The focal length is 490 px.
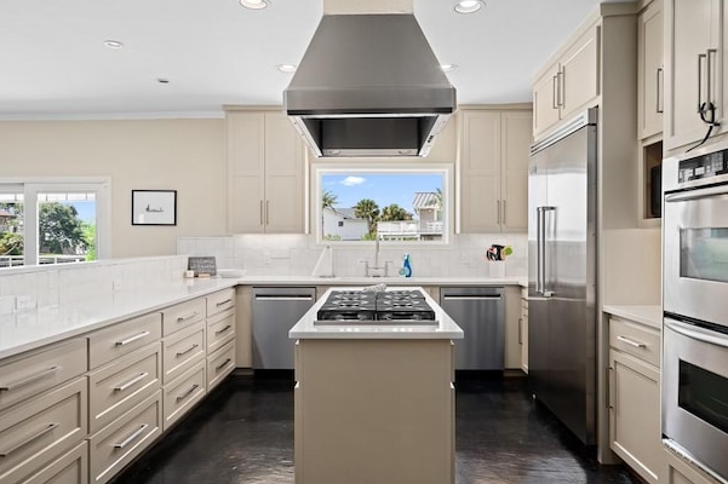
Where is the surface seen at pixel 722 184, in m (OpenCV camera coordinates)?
(1.19, -0.19, 1.61)

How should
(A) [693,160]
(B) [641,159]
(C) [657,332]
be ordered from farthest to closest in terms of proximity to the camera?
(B) [641,159]
(C) [657,332]
(A) [693,160]

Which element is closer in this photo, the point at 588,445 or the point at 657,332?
the point at 657,332

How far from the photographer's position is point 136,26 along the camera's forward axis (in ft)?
10.3

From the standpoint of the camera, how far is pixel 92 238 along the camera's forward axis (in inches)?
211

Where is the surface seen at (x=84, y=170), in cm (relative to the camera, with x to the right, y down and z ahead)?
(-300, -77, 533)

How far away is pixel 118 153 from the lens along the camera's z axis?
5328 mm

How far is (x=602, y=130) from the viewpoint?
2.74 meters

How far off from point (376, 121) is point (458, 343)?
233 cm

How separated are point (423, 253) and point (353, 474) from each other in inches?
128

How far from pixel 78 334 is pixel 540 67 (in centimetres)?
352

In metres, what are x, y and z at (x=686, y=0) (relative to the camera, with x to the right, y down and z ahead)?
(1.25, -0.94, 1.88)

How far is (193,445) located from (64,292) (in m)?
1.20

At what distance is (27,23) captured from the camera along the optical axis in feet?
10.2

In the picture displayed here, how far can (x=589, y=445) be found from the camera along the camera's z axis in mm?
2891

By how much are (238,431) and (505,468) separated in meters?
1.71

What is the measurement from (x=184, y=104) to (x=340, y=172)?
5.56 ft

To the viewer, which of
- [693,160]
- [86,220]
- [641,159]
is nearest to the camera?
[693,160]

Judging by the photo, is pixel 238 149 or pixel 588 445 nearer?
pixel 588 445

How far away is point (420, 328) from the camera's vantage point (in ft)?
6.86

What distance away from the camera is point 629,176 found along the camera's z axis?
8.98 ft

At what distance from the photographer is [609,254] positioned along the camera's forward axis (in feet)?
9.04

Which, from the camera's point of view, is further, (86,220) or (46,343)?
(86,220)
